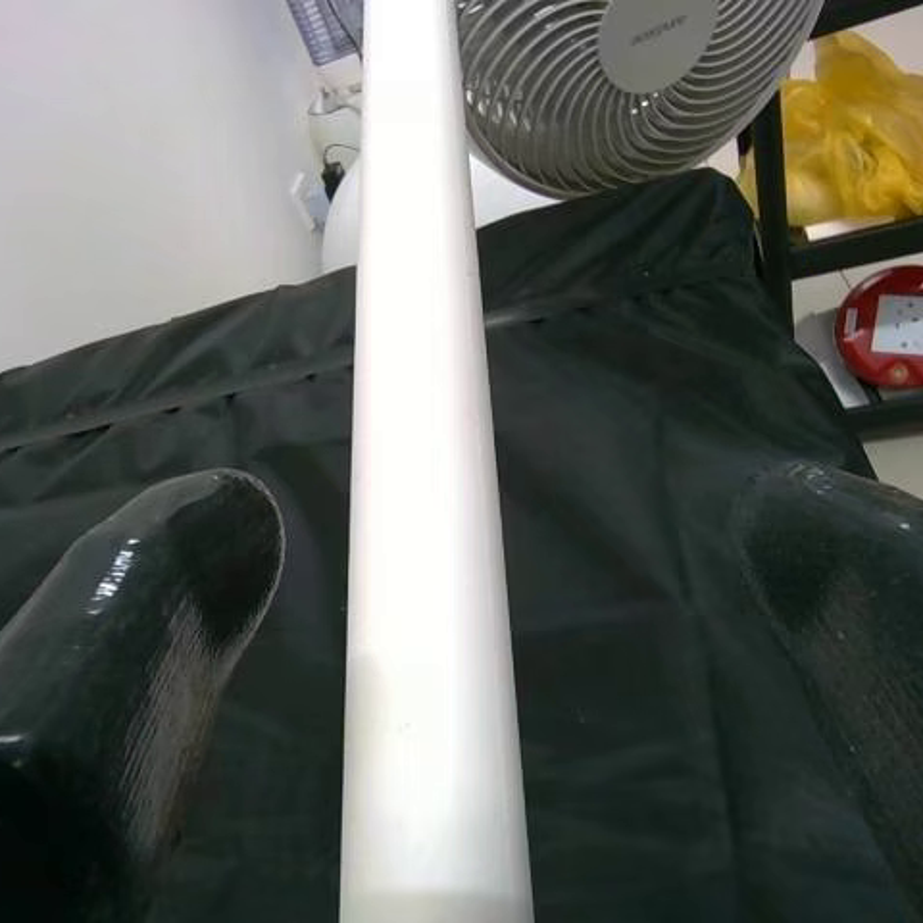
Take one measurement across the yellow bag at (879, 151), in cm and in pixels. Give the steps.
Actual span ~ 20.4 cm
Edges: (870, 44), (886, 216)
Span in pixels = sqrt((886 - 870)**2 + (216 - 44)**2) = 173 px
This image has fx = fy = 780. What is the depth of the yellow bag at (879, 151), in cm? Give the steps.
Distance = focal length * actual span / span in pixels = 780 * 20.4 / 173 = 92.0 cm
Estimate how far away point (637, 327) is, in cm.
37.3
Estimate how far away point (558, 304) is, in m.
0.410
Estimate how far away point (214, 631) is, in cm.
8.1
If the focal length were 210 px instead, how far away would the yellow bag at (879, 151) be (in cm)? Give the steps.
Distance = focal length * actual span / span in pixels = 210 * 20.4 / 173 = 24.8 cm
